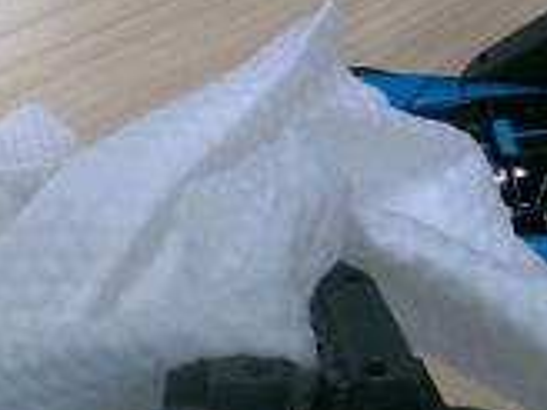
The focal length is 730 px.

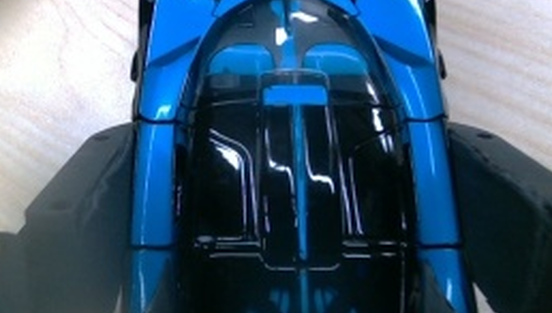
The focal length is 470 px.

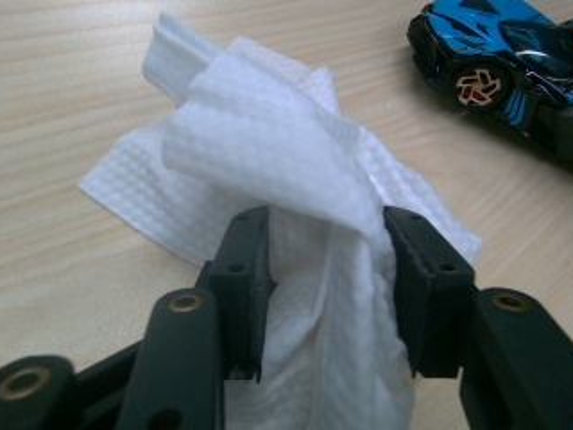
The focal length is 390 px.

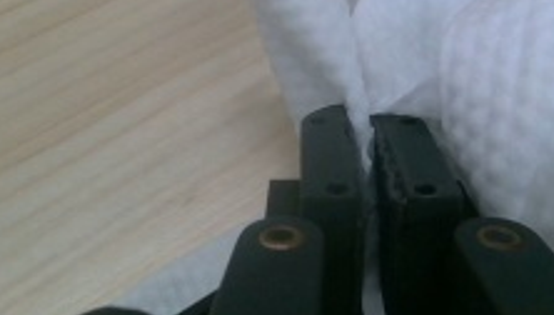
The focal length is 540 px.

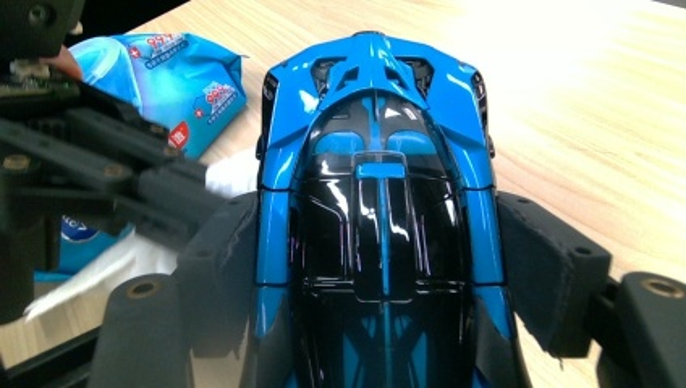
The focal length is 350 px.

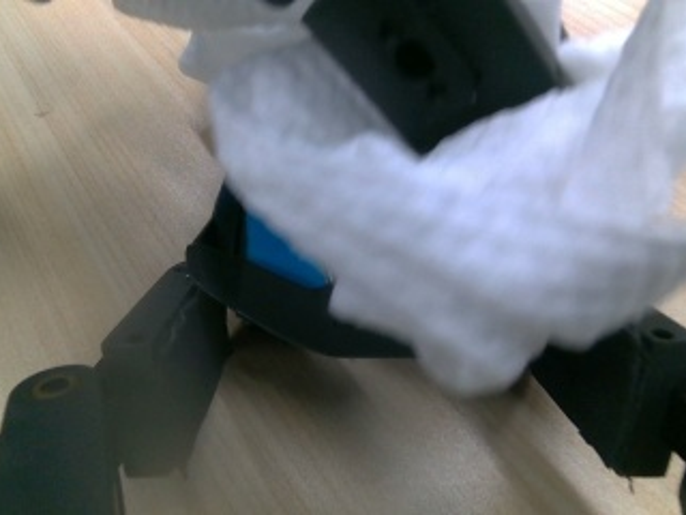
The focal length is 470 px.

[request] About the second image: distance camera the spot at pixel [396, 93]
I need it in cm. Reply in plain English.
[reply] From the lens, the spot at pixel [396, 93] is about 8.2 centimetres away.
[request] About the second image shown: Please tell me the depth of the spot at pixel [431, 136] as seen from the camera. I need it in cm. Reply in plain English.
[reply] The spot at pixel [431, 136] has a depth from the camera of 8.2 centimetres.
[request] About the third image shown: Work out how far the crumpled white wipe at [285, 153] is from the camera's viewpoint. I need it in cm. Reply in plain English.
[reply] The camera sees the crumpled white wipe at [285, 153] at a depth of 7.3 centimetres.
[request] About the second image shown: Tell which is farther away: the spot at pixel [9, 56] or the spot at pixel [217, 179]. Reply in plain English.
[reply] Of the spot at pixel [9, 56] and the spot at pixel [217, 179], the one sitting further away is the spot at pixel [9, 56].
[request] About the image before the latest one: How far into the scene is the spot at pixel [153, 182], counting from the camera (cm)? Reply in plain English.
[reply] The distance between the camera and the spot at pixel [153, 182] comes out to 10.7 centimetres.
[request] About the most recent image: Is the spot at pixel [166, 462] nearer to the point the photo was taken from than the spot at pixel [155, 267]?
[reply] yes
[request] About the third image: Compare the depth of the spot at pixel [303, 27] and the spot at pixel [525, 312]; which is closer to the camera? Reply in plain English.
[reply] The spot at pixel [303, 27] and the spot at pixel [525, 312] differ in depth, and the closer of them is the spot at pixel [525, 312].
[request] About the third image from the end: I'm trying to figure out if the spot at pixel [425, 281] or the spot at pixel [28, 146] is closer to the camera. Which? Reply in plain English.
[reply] Of the spot at pixel [425, 281] and the spot at pixel [28, 146], the lower depth value goes to the spot at pixel [425, 281].
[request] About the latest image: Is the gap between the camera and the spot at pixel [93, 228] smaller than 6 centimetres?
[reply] no
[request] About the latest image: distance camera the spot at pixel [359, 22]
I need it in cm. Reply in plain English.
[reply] Measured from the camera, the spot at pixel [359, 22] is 6.2 centimetres away.
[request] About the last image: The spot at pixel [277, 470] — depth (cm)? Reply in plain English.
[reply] The range from the camera to the spot at pixel [277, 470] is 9.3 centimetres.
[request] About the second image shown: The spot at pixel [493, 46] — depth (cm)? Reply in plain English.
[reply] From the look of it, the spot at pixel [493, 46] is 13.3 centimetres from the camera.
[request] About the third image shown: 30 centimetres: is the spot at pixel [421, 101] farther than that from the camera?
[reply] no
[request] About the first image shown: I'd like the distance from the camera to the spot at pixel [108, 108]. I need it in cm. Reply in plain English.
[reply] The range from the camera to the spot at pixel [108, 108] is 22.3 centimetres.
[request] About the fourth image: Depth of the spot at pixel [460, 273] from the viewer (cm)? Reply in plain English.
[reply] From the lens, the spot at pixel [460, 273] is about 6.9 centimetres away.
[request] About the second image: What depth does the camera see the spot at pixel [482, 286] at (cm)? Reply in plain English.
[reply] The z-distance from the camera to the spot at pixel [482, 286] is 8.0 centimetres.
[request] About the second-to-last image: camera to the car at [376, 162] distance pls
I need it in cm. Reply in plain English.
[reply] The camera is separated from the car at [376, 162] by 7.7 centimetres.
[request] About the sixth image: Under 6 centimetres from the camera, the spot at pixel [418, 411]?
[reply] no
